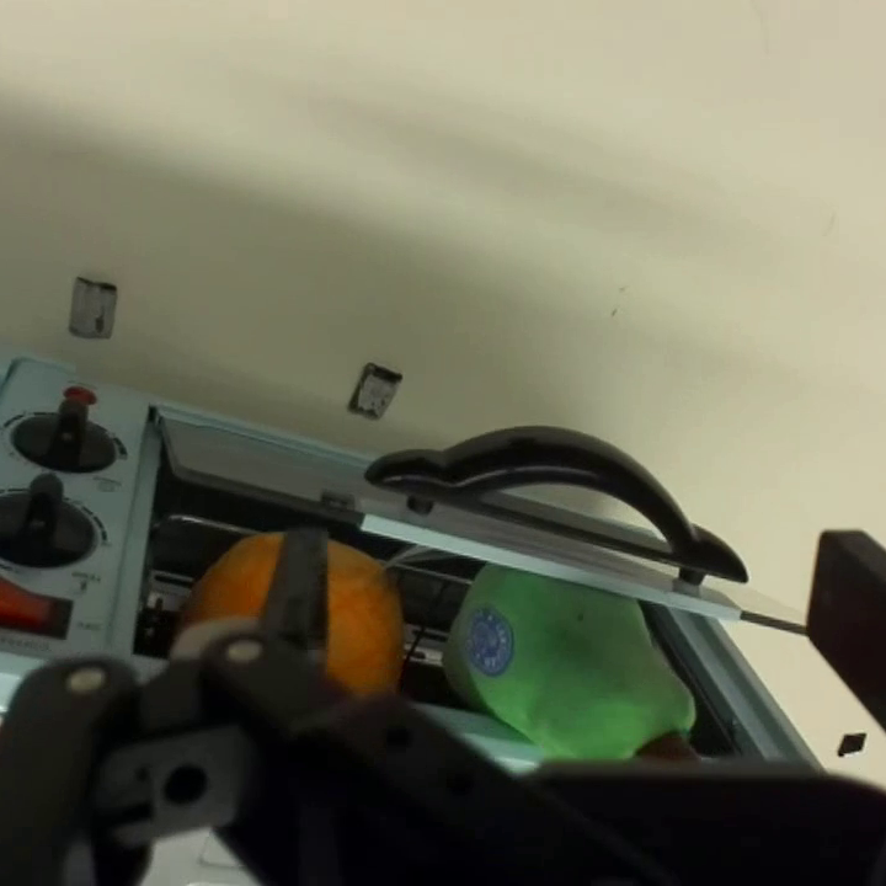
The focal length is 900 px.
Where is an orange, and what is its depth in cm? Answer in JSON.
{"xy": [230, 588], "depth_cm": 31.6}
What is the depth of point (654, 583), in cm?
29.3
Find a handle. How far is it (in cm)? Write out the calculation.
Pixel: (519, 457)
Edges: (554, 533), (580, 434)
Size in the image = √((580 - 554)² + (533 - 434)²) = 102 px
Actual size ≈ 3.2 cm
Distance from the camera = focal length × actual size / size in the image = 900 × 3.2 / 102 = 28.2 cm
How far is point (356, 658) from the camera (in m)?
0.316
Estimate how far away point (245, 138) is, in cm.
37.1
